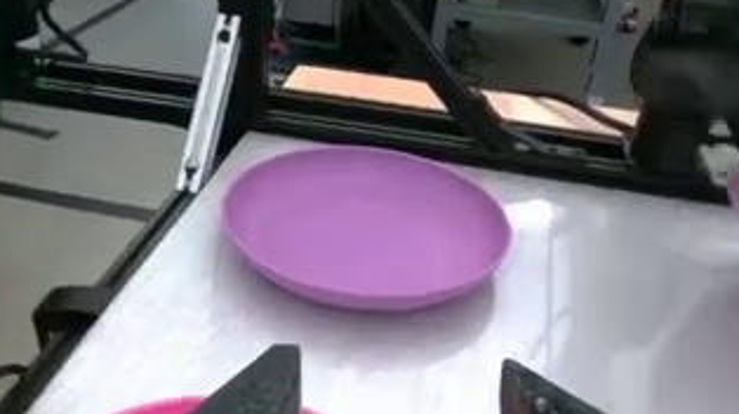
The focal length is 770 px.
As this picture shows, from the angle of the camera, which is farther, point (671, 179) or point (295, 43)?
point (295, 43)

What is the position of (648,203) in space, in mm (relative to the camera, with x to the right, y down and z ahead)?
(218, -2, 615)

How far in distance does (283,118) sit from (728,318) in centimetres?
37.8

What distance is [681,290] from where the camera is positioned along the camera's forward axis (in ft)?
1.700

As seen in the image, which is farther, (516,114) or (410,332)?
(516,114)

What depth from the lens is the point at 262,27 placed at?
626 millimetres

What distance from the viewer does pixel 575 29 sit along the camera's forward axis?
267.2cm

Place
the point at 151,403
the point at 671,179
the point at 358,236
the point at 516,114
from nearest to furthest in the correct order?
the point at 151,403, the point at 358,236, the point at 671,179, the point at 516,114

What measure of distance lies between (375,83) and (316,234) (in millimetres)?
309

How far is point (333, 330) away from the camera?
1.466 ft

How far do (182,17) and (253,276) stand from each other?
119.19 inches

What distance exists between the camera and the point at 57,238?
189.4cm

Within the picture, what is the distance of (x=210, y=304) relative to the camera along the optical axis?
1.488ft

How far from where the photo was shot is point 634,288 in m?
0.514

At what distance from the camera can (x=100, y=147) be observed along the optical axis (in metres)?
2.349

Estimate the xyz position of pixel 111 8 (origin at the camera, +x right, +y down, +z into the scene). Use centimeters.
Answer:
(-114.1, -87.6, 332.2)

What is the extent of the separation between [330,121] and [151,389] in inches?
13.32

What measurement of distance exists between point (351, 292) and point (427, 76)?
248 mm

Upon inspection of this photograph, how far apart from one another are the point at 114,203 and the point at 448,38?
60.09 inches

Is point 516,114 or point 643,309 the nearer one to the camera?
point 643,309

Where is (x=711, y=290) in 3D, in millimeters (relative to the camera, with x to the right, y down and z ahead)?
(227, 56, 521)

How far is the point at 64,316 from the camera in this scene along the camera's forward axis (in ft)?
1.436

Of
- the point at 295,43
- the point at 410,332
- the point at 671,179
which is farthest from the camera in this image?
the point at 295,43
